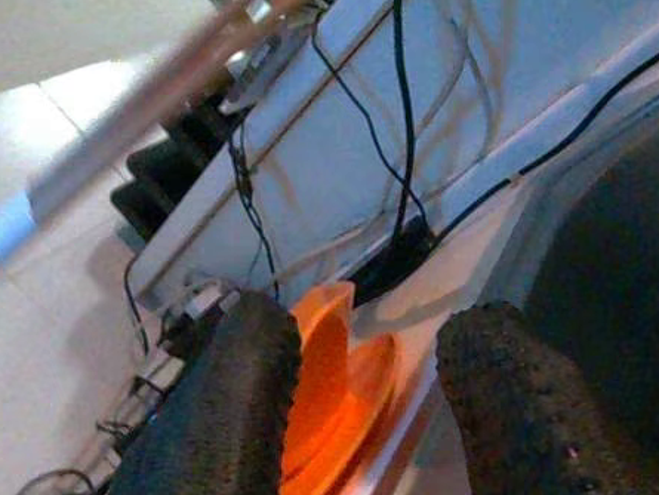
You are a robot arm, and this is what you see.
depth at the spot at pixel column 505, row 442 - 7.4 centimeters
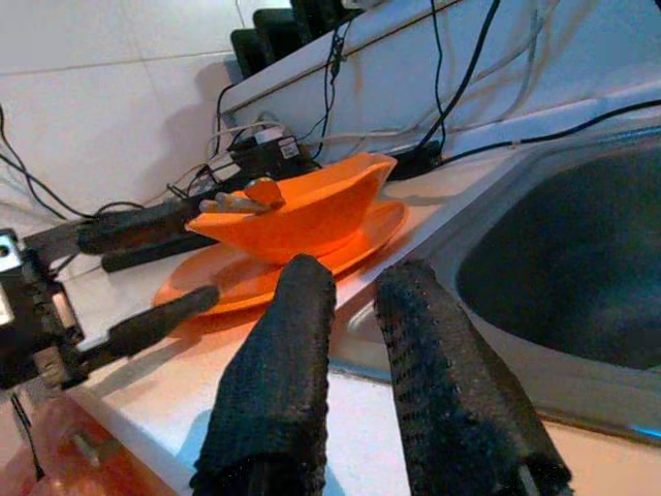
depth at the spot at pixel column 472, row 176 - 47.8 centimeters
